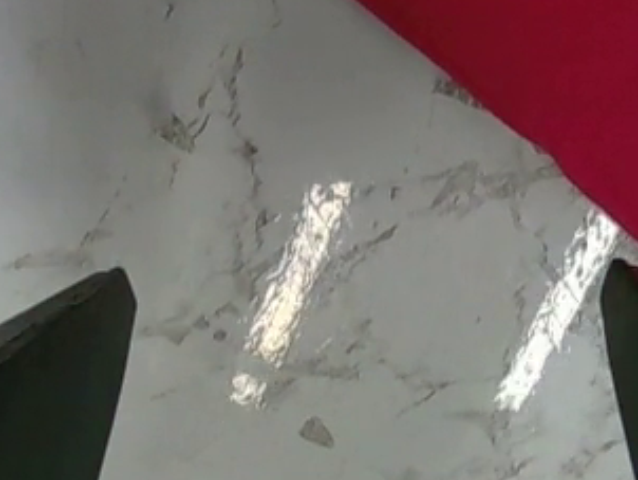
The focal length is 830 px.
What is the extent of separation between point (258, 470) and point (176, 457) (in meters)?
0.021

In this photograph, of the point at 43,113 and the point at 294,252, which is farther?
the point at 294,252

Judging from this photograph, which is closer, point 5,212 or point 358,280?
point 5,212

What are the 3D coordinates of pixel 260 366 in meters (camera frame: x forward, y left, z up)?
(0.196, 0.013, -0.029)

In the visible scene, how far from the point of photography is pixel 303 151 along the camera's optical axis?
0.574 ft

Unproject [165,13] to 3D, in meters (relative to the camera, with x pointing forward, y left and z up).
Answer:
(0.158, 0.029, 0.043)

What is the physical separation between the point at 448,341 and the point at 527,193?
41 mm

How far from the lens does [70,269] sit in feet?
0.582

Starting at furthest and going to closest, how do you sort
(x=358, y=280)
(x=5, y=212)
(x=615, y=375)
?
(x=358, y=280), (x=5, y=212), (x=615, y=375)

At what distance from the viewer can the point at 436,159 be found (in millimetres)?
181

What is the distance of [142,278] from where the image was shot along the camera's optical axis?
0.181 m

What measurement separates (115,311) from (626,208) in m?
0.120

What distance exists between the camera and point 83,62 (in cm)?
15.9

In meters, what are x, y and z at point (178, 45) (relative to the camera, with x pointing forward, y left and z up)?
(0.161, 0.027, 0.038)

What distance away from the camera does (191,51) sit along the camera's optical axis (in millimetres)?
162

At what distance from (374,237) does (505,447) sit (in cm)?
7.5

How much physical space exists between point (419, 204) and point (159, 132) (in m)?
0.059

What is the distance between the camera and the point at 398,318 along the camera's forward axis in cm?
19.7

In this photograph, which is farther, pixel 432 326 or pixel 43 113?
pixel 432 326

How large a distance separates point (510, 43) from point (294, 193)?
0.056 m

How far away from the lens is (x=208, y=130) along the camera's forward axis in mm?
169

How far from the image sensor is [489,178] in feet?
0.608

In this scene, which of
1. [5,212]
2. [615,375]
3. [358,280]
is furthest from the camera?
[358,280]
